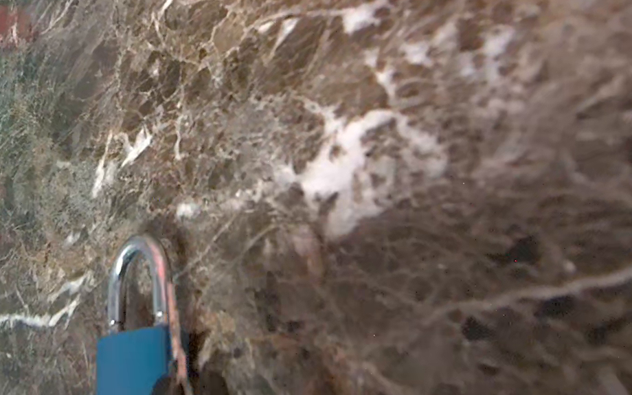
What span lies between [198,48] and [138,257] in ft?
0.24

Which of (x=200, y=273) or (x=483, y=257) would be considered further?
(x=200, y=273)

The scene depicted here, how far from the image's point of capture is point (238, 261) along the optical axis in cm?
12.8

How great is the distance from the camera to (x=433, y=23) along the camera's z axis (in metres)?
0.11

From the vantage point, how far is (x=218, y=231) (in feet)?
0.44

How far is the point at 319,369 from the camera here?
0.11m

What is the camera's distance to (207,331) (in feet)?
0.43

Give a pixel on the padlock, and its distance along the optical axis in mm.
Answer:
(127,393), 124 mm

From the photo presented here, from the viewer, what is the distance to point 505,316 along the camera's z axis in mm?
91

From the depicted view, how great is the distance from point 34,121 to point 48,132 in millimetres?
27

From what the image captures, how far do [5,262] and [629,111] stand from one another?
10.44 inches

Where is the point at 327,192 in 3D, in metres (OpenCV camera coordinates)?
(0.002, -0.001, 0.115)

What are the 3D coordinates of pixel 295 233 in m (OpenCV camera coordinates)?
(-0.006, 0.008, 0.118)

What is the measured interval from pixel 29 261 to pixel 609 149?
227 millimetres

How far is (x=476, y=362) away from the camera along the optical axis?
3.65 inches

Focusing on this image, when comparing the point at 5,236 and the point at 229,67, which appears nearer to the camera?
the point at 229,67

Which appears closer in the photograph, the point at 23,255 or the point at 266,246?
the point at 266,246

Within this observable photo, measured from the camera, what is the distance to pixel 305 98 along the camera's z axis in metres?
0.12
